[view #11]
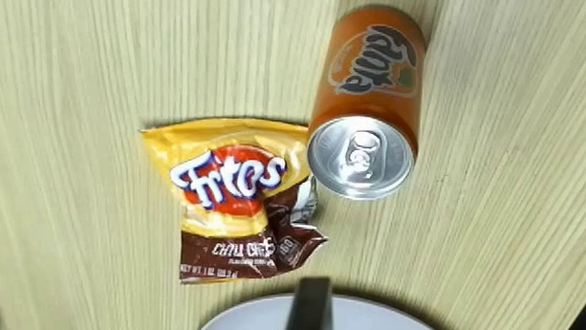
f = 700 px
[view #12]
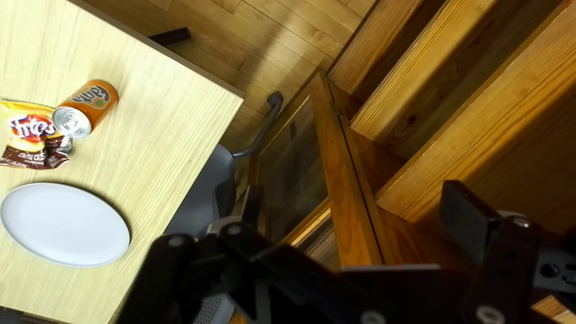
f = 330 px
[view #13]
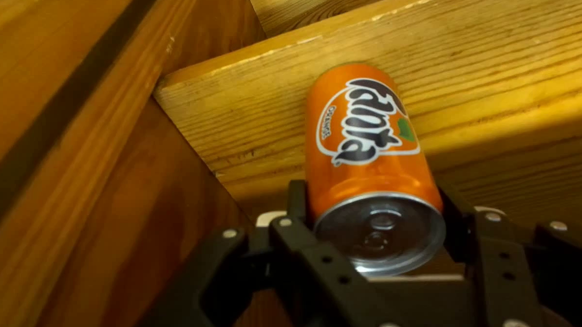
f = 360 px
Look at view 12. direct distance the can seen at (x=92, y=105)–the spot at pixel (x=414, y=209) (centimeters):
62.0
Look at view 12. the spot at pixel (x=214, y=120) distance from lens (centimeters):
61.8
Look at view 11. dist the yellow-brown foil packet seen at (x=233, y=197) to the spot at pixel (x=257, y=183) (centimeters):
2.6
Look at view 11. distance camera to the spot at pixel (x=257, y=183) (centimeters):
47.7
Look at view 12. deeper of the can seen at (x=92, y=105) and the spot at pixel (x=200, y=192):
spot at pixel (x=200, y=192)
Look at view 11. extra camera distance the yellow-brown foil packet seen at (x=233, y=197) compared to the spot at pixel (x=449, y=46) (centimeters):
8.1
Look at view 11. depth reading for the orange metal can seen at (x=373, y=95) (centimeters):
34.4
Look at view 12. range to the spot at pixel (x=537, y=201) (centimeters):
57.0
